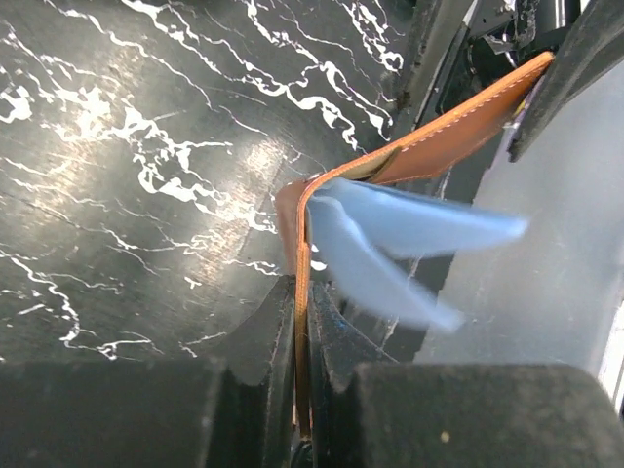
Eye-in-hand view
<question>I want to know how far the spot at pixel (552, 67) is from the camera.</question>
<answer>13 cm</answer>
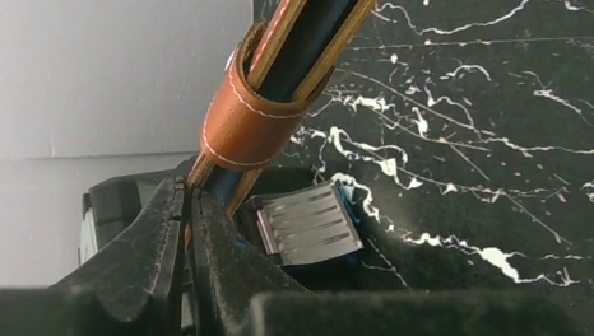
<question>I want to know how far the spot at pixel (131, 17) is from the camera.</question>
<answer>56 cm</answer>
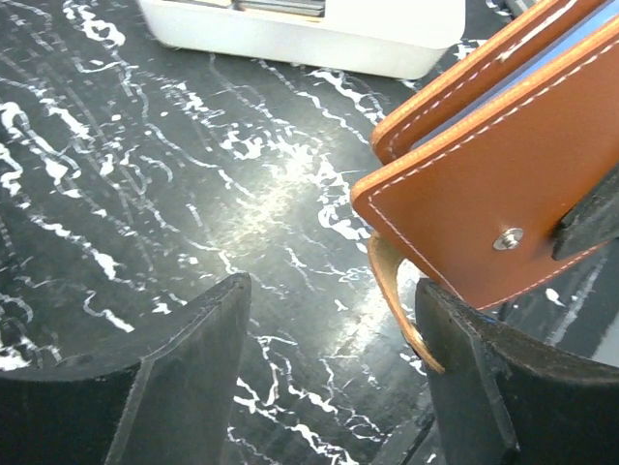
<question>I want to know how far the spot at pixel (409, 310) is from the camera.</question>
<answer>47 cm</answer>
